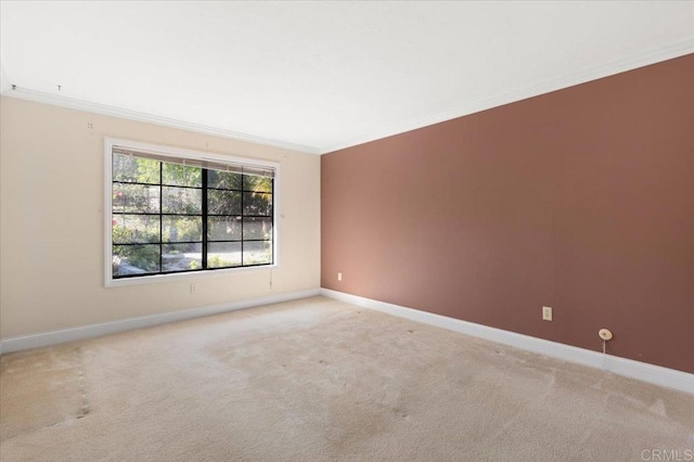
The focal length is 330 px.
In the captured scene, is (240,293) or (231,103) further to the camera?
(240,293)

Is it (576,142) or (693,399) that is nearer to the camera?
(693,399)

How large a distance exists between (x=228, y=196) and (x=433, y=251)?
2.85 metres

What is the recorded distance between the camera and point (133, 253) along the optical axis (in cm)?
384

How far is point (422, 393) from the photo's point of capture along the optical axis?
7.60 ft

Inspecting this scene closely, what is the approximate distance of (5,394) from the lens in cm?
229

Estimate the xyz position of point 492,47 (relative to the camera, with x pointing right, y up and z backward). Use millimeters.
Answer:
(1050, 1323, -2383)

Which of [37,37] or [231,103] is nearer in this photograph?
[37,37]

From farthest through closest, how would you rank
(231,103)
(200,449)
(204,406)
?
(231,103), (204,406), (200,449)

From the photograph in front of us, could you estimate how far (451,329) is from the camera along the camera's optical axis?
3.70 m

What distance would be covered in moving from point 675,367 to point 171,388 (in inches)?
142

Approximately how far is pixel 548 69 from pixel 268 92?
8.06 feet

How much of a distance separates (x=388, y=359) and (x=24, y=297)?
137 inches

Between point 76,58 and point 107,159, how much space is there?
129 cm

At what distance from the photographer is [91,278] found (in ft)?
11.5

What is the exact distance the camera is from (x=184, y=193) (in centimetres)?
421

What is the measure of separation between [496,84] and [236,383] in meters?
3.34

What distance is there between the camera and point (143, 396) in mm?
2268

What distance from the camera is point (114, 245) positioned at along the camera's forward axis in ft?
12.1

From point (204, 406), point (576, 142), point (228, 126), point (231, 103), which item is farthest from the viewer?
point (228, 126)

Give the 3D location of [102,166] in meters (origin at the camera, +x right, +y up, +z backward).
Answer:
(-2.62, 0.69, -3.55)

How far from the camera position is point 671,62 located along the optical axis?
7.86 ft

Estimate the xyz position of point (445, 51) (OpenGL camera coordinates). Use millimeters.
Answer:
(723, 1323, -2439)
